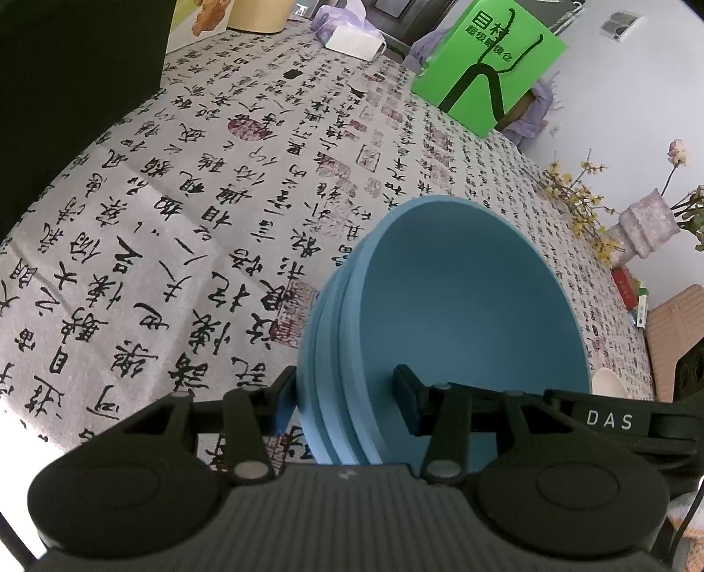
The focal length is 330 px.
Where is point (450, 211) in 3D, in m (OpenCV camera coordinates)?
(0.048, -0.038, 0.148)

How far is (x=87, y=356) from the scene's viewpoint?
14.8cm

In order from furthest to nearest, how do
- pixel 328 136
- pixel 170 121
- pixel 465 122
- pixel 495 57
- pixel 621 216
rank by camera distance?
pixel 621 216
pixel 465 122
pixel 495 57
pixel 328 136
pixel 170 121

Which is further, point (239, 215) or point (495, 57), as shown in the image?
point (495, 57)

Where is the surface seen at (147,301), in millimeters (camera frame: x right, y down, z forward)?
(-128, 5, 182)

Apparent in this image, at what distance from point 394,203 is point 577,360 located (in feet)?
0.797

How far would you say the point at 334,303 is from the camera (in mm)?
105

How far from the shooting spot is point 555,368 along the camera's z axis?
161 mm

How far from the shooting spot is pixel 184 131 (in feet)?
0.841

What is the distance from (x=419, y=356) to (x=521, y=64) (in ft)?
1.995

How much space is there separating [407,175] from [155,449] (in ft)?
1.256

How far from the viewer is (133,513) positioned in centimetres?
4.0

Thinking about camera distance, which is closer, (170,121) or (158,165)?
(158,165)

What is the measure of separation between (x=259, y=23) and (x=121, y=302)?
0.518 metres

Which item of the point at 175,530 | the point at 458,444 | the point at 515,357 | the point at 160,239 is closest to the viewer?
the point at 175,530

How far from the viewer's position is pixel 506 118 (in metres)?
1.095

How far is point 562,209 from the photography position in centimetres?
66.7

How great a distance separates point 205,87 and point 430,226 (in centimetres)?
32.4

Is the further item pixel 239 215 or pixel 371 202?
pixel 371 202

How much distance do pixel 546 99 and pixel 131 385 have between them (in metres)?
1.497

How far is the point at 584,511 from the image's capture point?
3.9cm

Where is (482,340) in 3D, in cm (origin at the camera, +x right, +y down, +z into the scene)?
(8.1, 2.8, 18.6)

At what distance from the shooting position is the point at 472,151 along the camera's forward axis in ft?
1.737
